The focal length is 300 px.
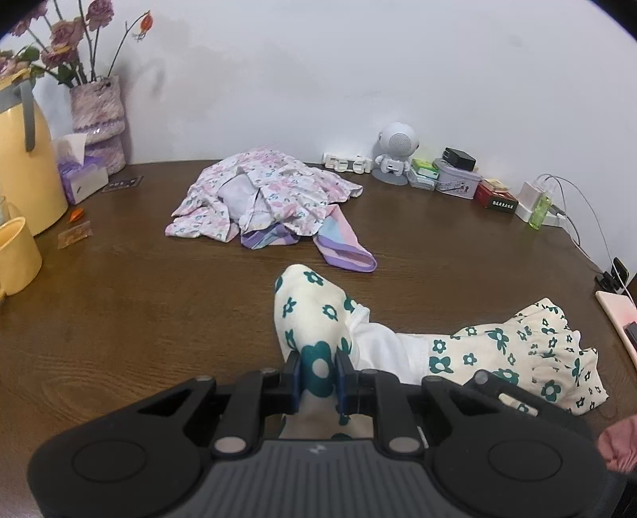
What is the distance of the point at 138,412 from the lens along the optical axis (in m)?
0.07

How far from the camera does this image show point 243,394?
0.281 ft

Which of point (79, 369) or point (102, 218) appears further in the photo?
point (102, 218)

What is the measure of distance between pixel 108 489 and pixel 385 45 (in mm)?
706

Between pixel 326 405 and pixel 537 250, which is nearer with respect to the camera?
pixel 326 405

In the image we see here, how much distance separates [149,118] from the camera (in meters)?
0.54

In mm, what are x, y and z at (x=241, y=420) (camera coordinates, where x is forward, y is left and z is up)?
(69, 20, -34)

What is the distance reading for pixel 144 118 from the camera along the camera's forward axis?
536 mm

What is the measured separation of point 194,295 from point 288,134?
0.46 m

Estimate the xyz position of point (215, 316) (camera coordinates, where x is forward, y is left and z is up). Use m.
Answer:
(0.286, 0.103, -0.029)

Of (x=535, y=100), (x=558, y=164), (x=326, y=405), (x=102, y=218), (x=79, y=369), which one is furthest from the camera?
(x=558, y=164)

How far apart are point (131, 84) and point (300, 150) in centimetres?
46.2

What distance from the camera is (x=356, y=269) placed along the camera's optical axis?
359mm

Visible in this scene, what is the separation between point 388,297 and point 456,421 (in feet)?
0.91

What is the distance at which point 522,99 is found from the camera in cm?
48.5

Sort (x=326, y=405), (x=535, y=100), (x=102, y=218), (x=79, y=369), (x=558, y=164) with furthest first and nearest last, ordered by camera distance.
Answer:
(x=558, y=164), (x=535, y=100), (x=102, y=218), (x=79, y=369), (x=326, y=405)

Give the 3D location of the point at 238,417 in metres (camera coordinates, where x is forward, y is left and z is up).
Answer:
(0.071, 0.021, -0.034)

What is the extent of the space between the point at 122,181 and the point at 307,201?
443 millimetres

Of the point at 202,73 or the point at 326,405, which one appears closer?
the point at 326,405

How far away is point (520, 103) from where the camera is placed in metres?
0.49

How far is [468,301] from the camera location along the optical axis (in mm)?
348

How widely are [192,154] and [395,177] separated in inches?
18.87

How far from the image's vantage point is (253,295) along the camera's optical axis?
0.31 m
